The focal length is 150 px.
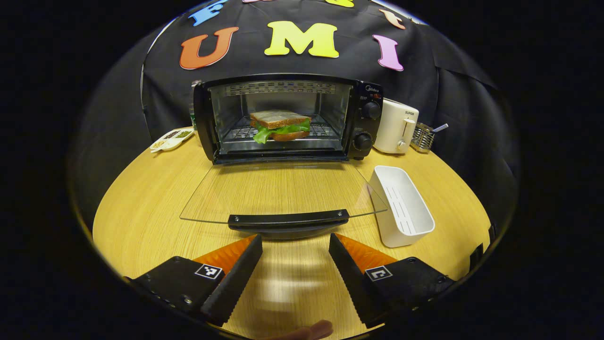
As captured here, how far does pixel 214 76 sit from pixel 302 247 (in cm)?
78.7

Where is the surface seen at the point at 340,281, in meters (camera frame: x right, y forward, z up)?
(0.046, 0.126, -0.140)

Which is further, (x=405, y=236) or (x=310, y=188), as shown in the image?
(x=310, y=188)

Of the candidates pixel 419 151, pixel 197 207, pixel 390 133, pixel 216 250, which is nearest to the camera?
pixel 216 250

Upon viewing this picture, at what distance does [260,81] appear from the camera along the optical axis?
190mm

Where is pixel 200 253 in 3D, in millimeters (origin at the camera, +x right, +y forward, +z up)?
(-131, 137, -118)

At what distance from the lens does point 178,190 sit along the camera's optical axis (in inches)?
8.79

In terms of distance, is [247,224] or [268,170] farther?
[268,170]

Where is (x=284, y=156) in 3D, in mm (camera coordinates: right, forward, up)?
(-30, 285, 37)

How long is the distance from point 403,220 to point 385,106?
0.286 m

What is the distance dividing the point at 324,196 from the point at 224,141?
9.09 inches

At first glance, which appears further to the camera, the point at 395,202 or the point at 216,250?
the point at 395,202

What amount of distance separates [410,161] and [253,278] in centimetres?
45.8

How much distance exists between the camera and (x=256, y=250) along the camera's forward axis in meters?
0.123

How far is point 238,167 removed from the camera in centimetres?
29.1

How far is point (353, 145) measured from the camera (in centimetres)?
27.7

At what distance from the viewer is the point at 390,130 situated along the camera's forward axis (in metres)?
0.311

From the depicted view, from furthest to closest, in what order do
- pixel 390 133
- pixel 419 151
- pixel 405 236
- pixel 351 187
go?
pixel 419 151, pixel 390 133, pixel 351 187, pixel 405 236

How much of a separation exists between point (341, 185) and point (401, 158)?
0.235m

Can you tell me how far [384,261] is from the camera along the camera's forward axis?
81 millimetres

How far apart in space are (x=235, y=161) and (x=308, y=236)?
0.205 metres

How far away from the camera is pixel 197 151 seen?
1.129 feet

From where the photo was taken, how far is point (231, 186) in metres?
0.246
